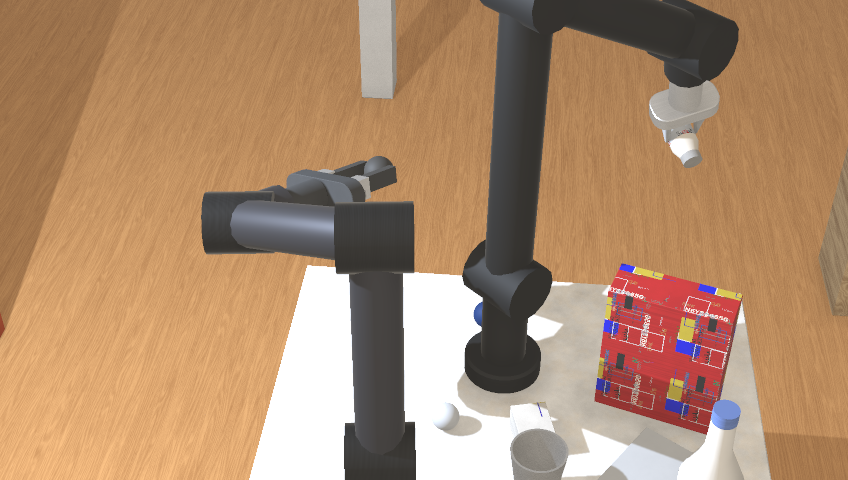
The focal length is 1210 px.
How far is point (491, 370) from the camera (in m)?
1.767
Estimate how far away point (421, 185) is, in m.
3.344
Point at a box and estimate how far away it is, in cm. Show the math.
Position in the image: (665, 347)
Edge pixels: (603, 333), (727, 365)
Size in the image = √((727 - 603)² + (365 - 333)²) = 128 px
Actual size ≈ 17.1 cm
Distance from the camera = focal length · actual size / size in the image = 1210 · 17.1 / 128 = 161.6 cm
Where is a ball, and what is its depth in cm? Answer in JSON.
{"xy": [445, 416], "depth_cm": 169.7}
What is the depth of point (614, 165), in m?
3.421
